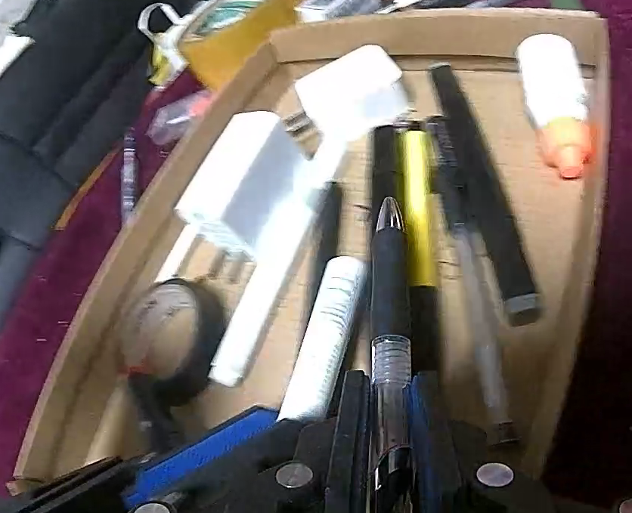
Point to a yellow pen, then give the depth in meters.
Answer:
[419,202], 0.186 meters

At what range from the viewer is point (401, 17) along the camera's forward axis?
0.22m

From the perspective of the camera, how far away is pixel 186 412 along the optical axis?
196 millimetres

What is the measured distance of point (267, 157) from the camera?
0.664 feet

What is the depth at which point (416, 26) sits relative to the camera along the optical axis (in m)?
0.22

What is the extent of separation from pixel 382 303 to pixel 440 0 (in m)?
0.23

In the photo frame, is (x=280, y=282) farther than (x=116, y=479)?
Yes

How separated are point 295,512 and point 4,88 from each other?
1229mm

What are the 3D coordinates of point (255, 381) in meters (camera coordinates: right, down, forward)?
(-0.026, 0.051, 0.187)

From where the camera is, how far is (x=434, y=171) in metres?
0.19

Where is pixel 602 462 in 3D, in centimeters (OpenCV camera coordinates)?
(8.6, 6.4, 11.3)

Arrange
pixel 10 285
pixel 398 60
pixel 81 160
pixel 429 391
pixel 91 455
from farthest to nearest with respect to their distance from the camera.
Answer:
pixel 81 160
pixel 10 285
pixel 398 60
pixel 91 455
pixel 429 391

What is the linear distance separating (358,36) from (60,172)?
3.260 feet

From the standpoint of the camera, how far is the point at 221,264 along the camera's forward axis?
23.4 cm

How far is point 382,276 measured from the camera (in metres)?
0.14

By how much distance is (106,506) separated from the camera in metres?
0.13

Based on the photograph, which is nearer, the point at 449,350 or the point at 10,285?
the point at 449,350

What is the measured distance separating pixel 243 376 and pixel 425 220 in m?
0.10
